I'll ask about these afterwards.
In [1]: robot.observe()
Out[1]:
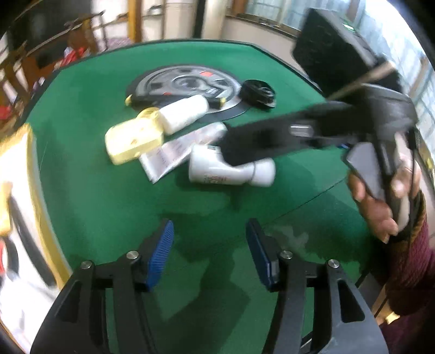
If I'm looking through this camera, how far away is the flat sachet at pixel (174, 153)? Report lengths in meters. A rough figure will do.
Depth: 0.18 m.
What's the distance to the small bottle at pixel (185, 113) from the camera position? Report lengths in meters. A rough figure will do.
I'd say 0.20 m.
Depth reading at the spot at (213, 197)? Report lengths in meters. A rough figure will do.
0.17 m from the camera.
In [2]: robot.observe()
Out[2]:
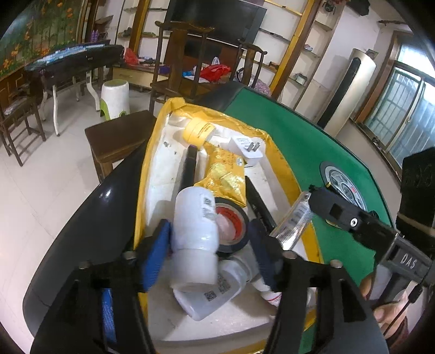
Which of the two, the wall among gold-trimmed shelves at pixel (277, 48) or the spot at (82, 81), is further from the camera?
That's the wall among gold-trimmed shelves at pixel (277, 48).
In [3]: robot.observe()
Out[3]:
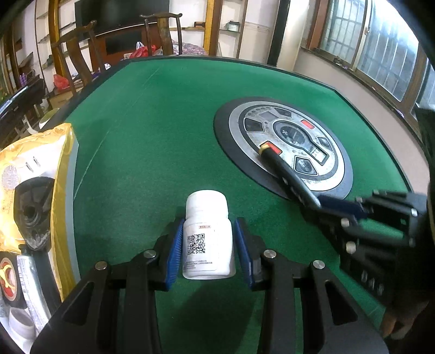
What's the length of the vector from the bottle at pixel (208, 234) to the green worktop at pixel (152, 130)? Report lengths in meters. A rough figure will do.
They're about 0.15 m apart.
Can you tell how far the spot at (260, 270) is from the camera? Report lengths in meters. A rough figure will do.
It's roughly 0.07 m from the lens.
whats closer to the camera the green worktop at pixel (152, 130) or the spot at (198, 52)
That would be the green worktop at pixel (152, 130).
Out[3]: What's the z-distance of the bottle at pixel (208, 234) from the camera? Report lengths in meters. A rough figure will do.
About 0.10 m from the camera.
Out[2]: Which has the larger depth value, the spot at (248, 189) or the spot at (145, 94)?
It's the spot at (145, 94).
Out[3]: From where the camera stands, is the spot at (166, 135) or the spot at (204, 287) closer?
That's the spot at (204, 287).
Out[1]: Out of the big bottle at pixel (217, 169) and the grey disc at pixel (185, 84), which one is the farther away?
That's the grey disc.
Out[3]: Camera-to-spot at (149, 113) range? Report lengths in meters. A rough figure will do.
I'd say 0.22 m.
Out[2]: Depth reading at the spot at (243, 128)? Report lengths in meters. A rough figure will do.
The depth is 0.25 m.
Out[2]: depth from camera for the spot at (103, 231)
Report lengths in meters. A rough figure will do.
I'd say 0.13 m.
